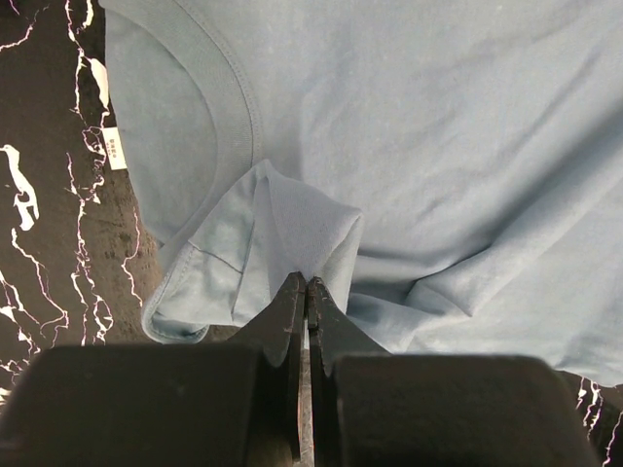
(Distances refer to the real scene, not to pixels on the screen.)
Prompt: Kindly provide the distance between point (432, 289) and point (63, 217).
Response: approximately 249 mm

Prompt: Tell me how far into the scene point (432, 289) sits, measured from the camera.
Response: approximately 267 mm

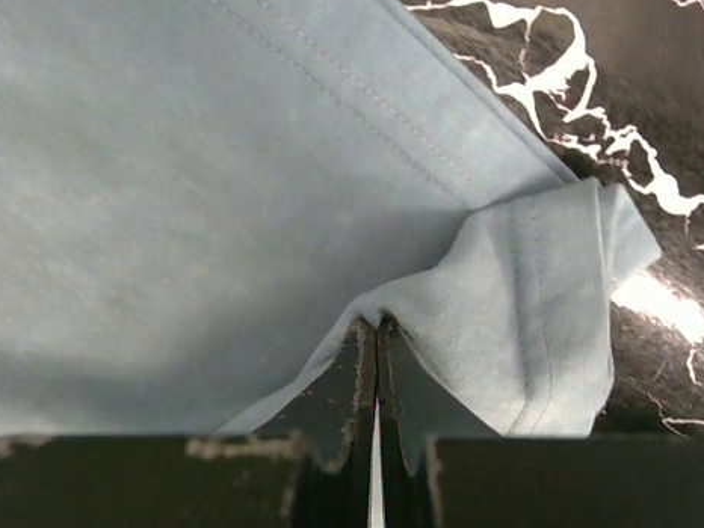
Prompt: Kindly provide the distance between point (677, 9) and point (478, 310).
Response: approximately 95 mm

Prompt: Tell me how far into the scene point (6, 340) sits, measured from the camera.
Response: approximately 160 mm

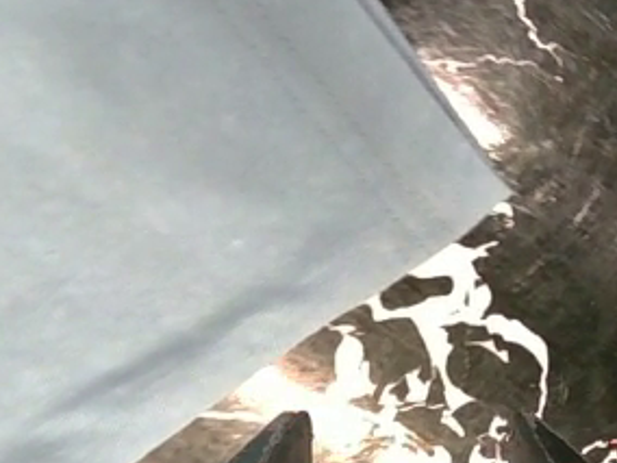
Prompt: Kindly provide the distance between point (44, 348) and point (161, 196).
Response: approximately 45 mm

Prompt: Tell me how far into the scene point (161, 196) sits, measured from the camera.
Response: approximately 189 mm

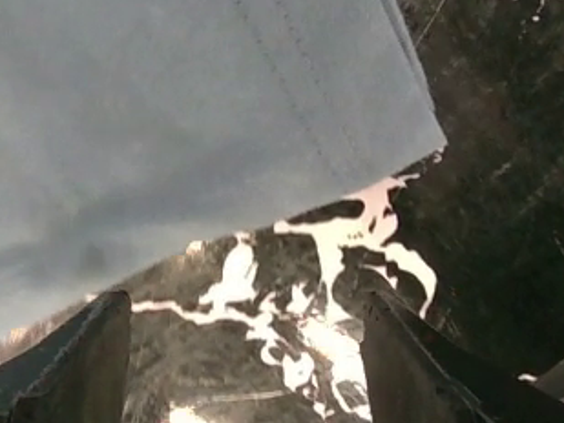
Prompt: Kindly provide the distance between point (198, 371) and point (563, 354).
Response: approximately 100 mm

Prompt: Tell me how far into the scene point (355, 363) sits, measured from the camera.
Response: approximately 188 mm

